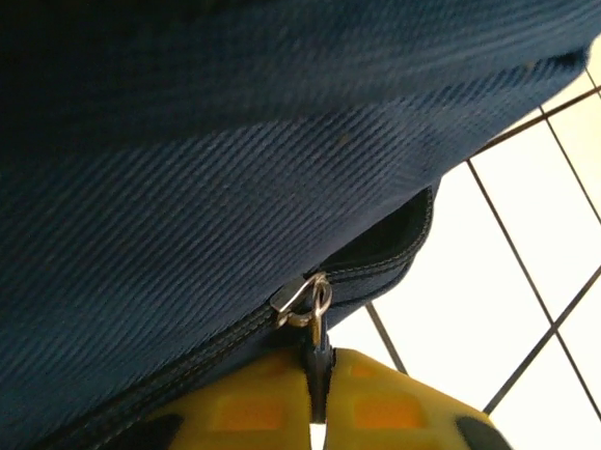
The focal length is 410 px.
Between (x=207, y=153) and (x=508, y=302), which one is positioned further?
(x=508, y=302)

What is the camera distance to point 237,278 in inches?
2.91

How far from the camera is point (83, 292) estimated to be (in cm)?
6.1

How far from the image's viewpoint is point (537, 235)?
22.5cm

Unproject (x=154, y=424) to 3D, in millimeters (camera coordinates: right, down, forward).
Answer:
(-22, 30, 63)

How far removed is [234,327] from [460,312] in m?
0.127

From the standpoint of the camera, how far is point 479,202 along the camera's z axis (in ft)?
0.682

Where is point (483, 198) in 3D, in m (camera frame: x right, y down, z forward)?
(0.095, -0.014, 0.210)

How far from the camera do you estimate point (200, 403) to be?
68 millimetres

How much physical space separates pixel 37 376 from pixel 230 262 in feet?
0.111

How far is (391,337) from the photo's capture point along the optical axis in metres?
0.158

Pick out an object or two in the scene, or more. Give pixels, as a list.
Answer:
- student bag (239, 128)

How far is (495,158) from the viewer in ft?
0.743

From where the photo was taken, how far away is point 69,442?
74 mm

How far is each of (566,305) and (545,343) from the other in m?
0.033

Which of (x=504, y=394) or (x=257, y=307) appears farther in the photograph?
(x=504, y=394)

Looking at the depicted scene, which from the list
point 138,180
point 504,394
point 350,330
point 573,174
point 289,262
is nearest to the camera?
point 138,180

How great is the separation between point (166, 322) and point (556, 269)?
228 millimetres
